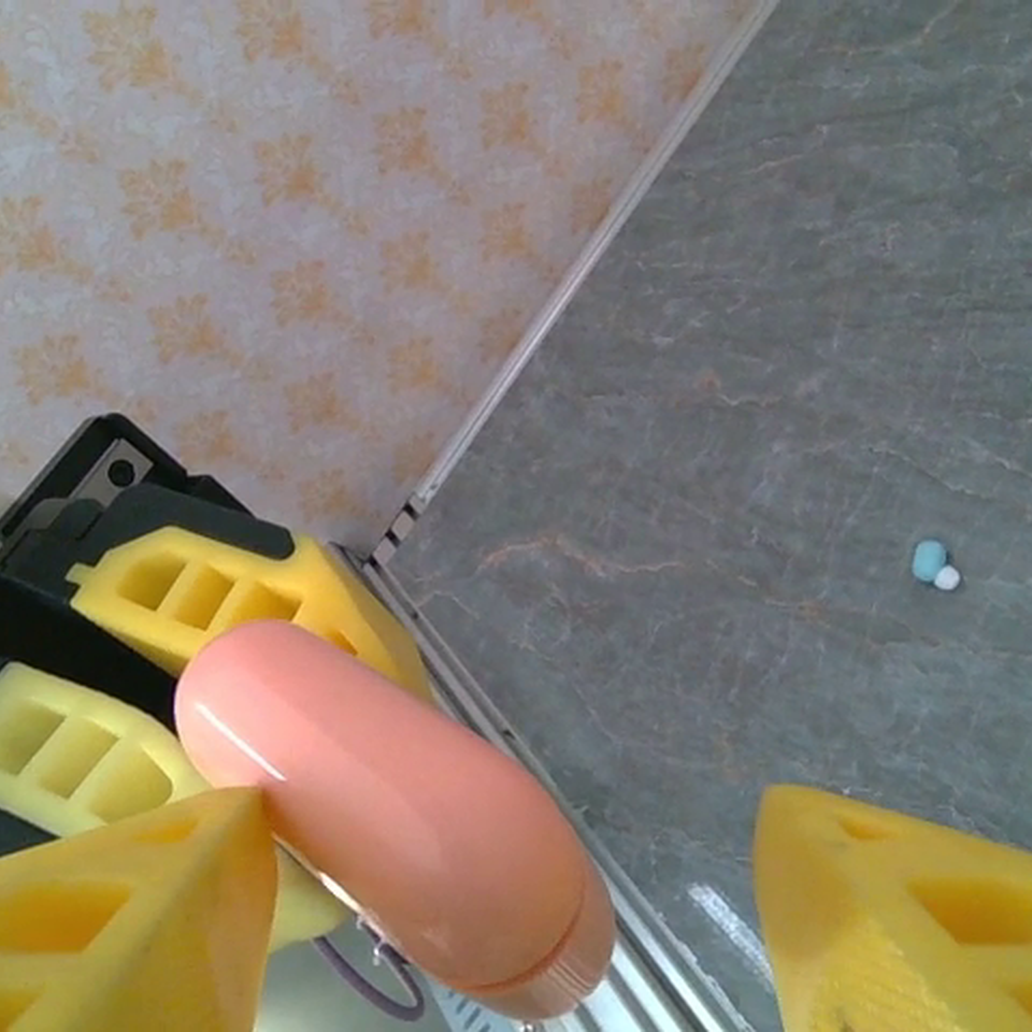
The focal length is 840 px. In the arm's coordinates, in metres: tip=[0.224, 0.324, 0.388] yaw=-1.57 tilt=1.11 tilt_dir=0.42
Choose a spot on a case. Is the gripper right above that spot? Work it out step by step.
Case: at (390, 807)
Going straight down, the gripper lands at: (519, 825)
Offset right in the picture ≈ -0.006 m
Offset up in the picture ≈ 0.001 m
Picture right, in the arm's axes = (cos(yaw), sin(yaw)) = (cos(-1.57), sin(-1.57)) = (0.001, -1.000)
Picture up, in the arm's axes = (-sin(yaw), cos(yaw)) = (1.000, 0.001)
Move = offset right × picture right + offset up × picture up = -0.006 × (0.001, -1.000) + 0.001 × (1.000, 0.001) = (0.001, 0.006) m
New position = tip + move = (0.224, 0.324) + (0.001, 0.006) = (0.225, 0.330) m
Distance to move = √(0.001² + 0.006²) = 0.006 m
Lined up (within 0.02 m)? 0.006 < 0.02, so yes
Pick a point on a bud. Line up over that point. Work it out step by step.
Bud: at (929, 564)
Going straight down, the gripper lands at: (519, 825)
Offset right in the picture ≈ -0.021 m (measured in the arm's xy plane; from this camera angle, the point appears right of the landing spot)
Offset up in the picture ≈ 0.167 m
Picture right, in the arm's axes = (cos(yaw), sin(yaw)) = (cos(-1.57), sin(-1.57)) = (0.001, -1.000)
Picture up, in the arm's axes = (-sin(yaw), cos(yaw)) = (1.000, 0.001)
Move = offset right × picture right + offset up × picture up = -0.021 × (0.001, -1.000) + 0.167 × (1.000, 0.001) = (0.167, 0.021) m
New position = tip + move = (0.224, 0.324) + (0.167, 0.021) = (0.391, 0.345) m
Distance to move = √(0.167² + 0.021²) = 0.168 m
Lined up before the move (within 0.02 m)? 0.168 ≥ 0.02, so no
